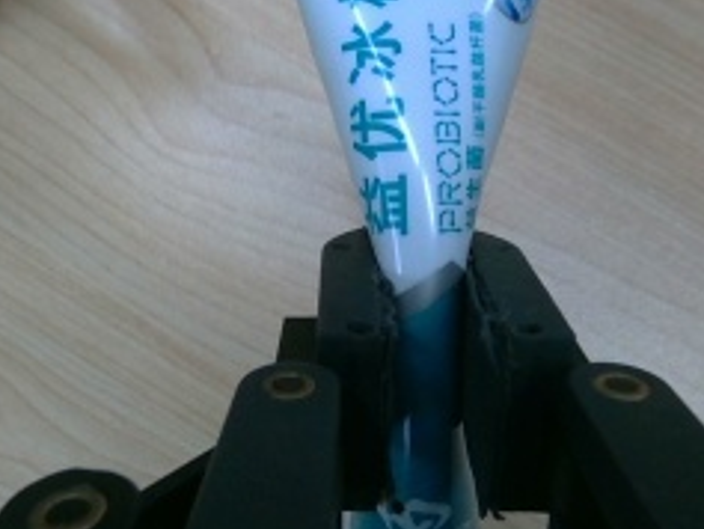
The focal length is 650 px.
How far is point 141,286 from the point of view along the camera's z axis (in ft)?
0.61

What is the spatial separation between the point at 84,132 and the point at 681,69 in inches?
6.96

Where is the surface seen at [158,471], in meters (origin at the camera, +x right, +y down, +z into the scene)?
(-0.053, 0.057, 0.179)

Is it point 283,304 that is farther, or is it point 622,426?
point 283,304

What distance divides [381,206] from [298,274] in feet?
0.32

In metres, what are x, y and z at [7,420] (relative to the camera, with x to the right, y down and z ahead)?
(-0.098, 0.044, 0.184)

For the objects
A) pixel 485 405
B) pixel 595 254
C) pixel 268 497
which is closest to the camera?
pixel 268 497

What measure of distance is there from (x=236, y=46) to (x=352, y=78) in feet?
0.40

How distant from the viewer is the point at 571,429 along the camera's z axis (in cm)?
7.1

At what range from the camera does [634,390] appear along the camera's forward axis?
0.07m

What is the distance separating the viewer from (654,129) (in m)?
0.18

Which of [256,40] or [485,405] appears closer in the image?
[485,405]

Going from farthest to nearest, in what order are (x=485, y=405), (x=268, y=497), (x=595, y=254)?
(x=595, y=254)
(x=485, y=405)
(x=268, y=497)

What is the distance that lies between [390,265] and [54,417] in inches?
5.31

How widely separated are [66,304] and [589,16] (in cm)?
17.4

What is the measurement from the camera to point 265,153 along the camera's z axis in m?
0.19

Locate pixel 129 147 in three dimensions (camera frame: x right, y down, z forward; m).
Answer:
(-0.067, -0.035, 0.192)

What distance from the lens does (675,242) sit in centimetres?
17.7

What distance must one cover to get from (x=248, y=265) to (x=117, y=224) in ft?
0.14

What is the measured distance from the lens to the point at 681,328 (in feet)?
0.57

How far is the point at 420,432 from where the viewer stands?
94mm

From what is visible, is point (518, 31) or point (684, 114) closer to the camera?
point (518, 31)

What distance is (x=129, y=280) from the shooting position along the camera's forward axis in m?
0.19
